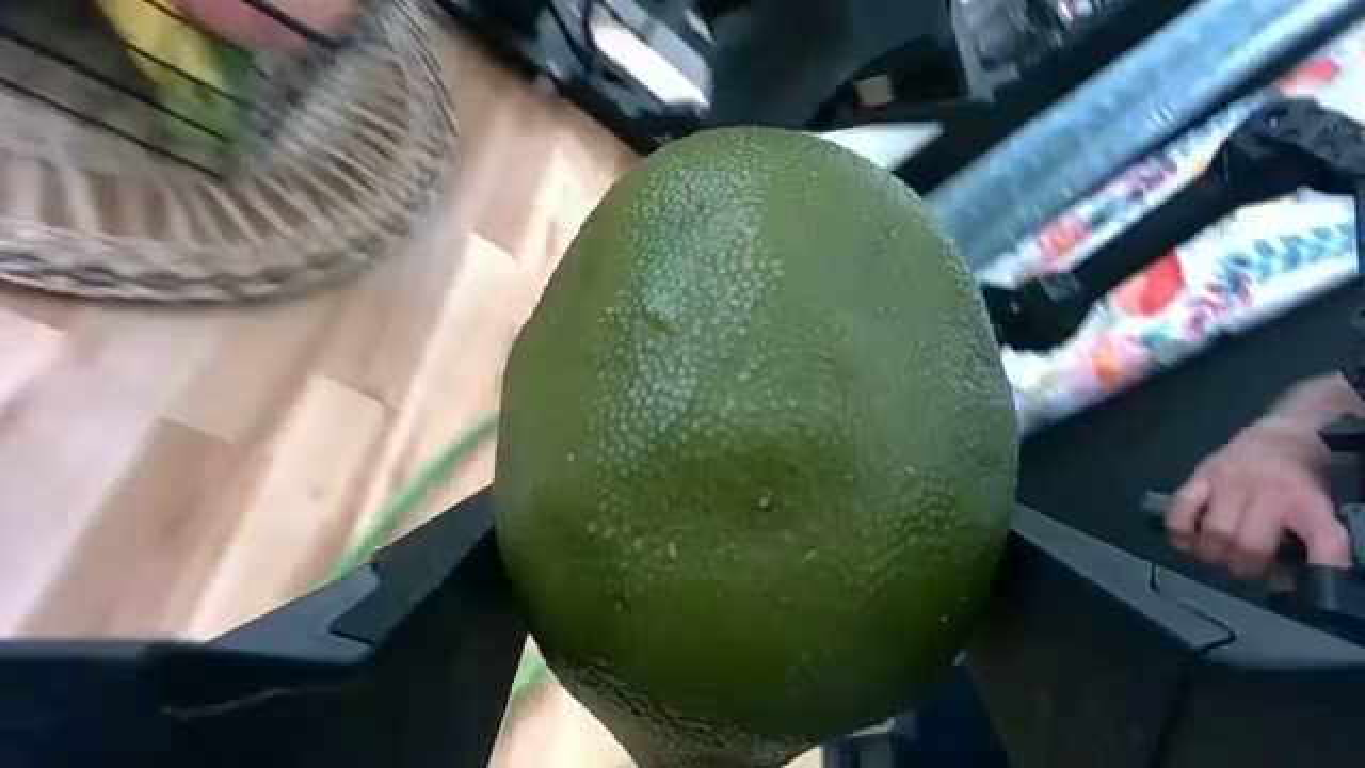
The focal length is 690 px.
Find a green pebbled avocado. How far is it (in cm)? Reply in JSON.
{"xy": [758, 429], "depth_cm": 7.0}
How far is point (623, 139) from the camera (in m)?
0.605
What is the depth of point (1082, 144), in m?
2.497
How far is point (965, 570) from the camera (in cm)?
7.8
